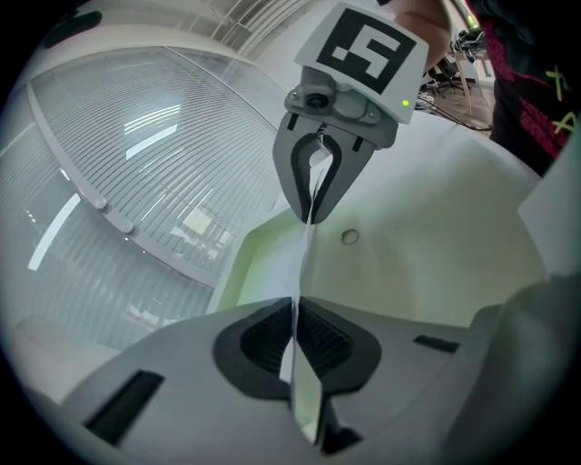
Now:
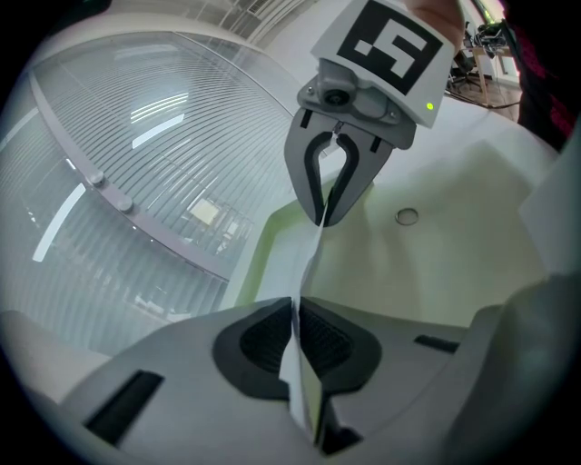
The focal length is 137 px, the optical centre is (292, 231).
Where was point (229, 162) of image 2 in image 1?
[215, 181]
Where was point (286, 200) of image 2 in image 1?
[260, 220]
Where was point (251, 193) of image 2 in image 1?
[236, 209]
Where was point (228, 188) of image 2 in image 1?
[214, 206]
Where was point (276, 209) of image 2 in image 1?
[252, 228]
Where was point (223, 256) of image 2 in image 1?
[211, 268]
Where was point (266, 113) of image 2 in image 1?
[252, 128]
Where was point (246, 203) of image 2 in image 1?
[231, 219]
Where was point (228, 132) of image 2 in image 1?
[214, 151]
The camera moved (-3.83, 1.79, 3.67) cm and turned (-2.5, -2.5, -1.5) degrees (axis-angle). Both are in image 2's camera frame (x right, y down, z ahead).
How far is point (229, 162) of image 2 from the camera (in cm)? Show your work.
Match in image 1: (215, 181)
Lens distortion: too large to triangulate
Depth by eye ≈ 34.3 cm
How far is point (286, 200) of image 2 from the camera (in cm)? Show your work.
Match in image 1: (260, 220)
Lens distortion: small
With the camera's turn undone = (260, 220) rotated by (2.5, 2.5, 1.5) degrees = (266, 213)
Shift in x = 266 − 286 = -20 px
Pixels from centre = 266 − 292 = -26 px
Depth = (focal length × move right − pixels from centre × move ahead) ÷ shift = (137 × (-3.83) − (-26) × 3.67) ÷ (-20) = (-524.71 − (-95.42)) ÷ (-20) = -429.29 ÷ (-20) = 21.5 cm
